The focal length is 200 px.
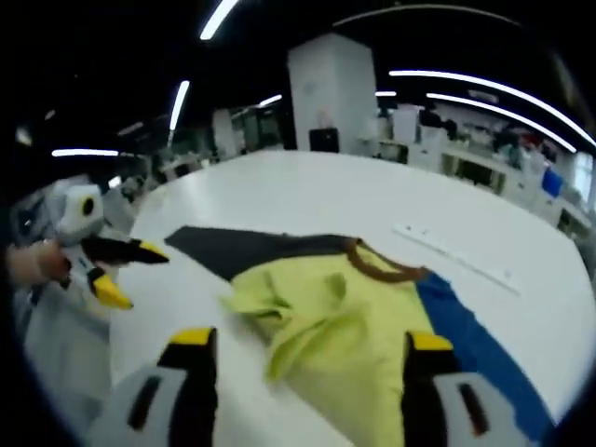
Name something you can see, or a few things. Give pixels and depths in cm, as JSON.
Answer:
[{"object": "thin pale strip", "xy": [453, 254], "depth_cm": 28.2}, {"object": "brown collar", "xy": [382, 265], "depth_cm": 27.5}]

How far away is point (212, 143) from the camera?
4.357 m

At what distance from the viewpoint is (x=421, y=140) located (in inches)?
68.50

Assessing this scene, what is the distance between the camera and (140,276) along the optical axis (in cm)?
30.6

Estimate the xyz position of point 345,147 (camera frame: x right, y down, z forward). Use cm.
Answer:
(53.2, -129.1, 246.2)

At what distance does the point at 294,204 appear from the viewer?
512 millimetres

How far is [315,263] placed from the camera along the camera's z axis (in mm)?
302

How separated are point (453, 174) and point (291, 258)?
2.978 meters

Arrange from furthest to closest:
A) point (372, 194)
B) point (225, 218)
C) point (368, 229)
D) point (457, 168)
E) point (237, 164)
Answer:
1. point (457, 168)
2. point (237, 164)
3. point (372, 194)
4. point (225, 218)
5. point (368, 229)

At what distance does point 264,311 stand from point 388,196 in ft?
1.544

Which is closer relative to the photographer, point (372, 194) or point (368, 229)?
point (368, 229)

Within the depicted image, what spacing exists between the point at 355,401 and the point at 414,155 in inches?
90.73

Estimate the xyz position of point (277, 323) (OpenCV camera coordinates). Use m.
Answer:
(-0.029, 0.080, 0.176)

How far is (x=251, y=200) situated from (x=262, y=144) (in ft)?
16.291

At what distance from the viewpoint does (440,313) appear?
190mm

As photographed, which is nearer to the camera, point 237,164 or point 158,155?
point 237,164

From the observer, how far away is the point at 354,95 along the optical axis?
218.2cm

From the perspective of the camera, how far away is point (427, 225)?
37.0cm
